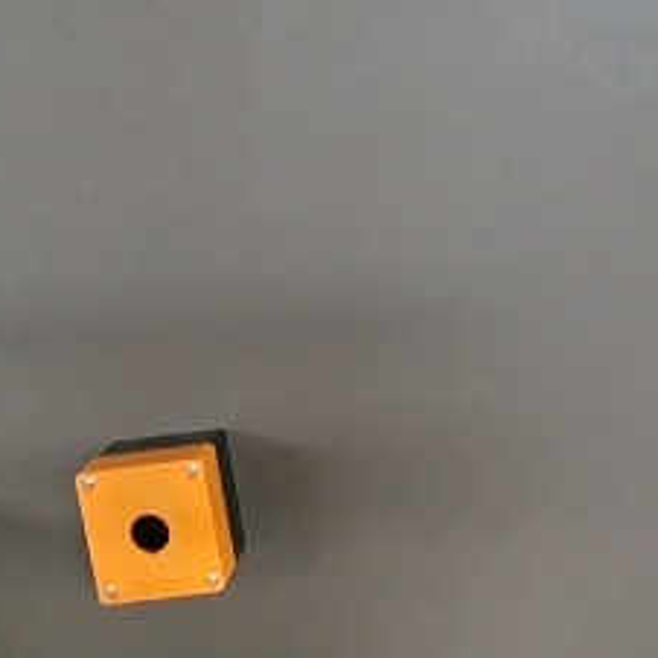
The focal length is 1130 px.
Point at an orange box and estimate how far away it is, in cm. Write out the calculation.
Location: (161, 513)
Endpoints: (86, 531), (236, 507)
Apparent span = sqrt((236 - 86)**2 + (531 - 507)**2) = 152 px
Physical span ~ 8.2 cm
Distance = focal length * physical span / apparent span = 1130 * 8.2 / 152 = 61.0 cm
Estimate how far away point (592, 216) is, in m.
0.645
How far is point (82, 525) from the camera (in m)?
0.685
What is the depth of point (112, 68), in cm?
63.8
